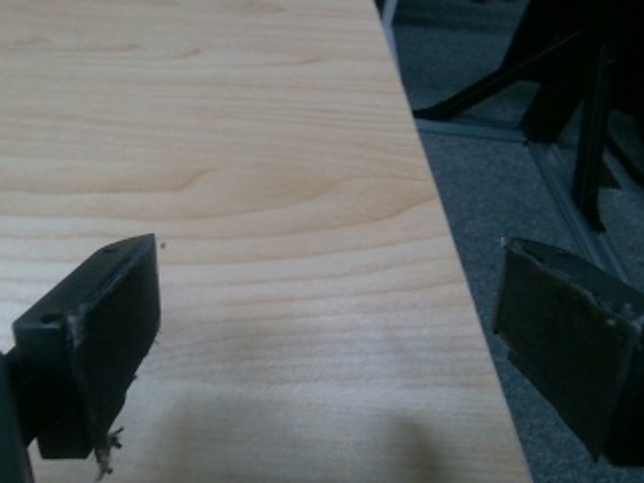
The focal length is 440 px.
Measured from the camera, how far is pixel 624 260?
1077 mm

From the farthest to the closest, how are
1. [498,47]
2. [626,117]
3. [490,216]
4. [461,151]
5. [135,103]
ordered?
[498,47]
[626,117]
[461,151]
[490,216]
[135,103]

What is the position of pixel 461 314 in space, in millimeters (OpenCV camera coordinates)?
(45, 24, 147)

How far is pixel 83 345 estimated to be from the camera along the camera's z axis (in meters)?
0.063

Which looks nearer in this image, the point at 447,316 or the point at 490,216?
the point at 447,316

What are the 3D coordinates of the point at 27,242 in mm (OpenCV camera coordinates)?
(-98, 0, 136)

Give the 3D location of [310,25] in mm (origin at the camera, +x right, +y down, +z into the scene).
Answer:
(-7, -135, 272)

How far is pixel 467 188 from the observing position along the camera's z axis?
1.147m

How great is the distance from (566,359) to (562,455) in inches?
32.89

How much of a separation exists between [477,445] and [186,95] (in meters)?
0.184

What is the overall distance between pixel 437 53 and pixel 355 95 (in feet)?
4.917

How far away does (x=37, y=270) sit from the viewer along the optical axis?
0.130m

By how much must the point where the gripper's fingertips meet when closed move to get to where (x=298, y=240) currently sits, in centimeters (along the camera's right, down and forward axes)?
(-0.7, -0.7, 4.4)

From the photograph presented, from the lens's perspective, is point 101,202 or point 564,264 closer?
point 564,264

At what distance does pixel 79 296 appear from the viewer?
0.216 ft

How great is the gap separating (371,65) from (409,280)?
0.148 metres

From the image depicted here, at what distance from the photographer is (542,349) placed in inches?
3.31

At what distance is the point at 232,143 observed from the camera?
0.186 metres

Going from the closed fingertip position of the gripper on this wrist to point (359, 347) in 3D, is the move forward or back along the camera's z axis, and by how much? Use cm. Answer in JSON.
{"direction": "forward", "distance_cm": 2.0}

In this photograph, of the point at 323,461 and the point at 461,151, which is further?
the point at 461,151

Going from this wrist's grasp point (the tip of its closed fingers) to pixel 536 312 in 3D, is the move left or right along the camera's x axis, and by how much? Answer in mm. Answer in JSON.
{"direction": "right", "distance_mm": 41}

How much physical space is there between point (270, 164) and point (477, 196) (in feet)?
3.410

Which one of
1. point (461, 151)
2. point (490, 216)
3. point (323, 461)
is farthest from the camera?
point (461, 151)

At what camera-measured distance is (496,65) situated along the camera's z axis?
1.550m

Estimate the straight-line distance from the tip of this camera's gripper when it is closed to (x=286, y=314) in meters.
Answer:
0.030

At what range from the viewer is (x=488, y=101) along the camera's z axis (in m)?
1.387

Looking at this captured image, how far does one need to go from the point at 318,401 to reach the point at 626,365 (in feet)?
0.244
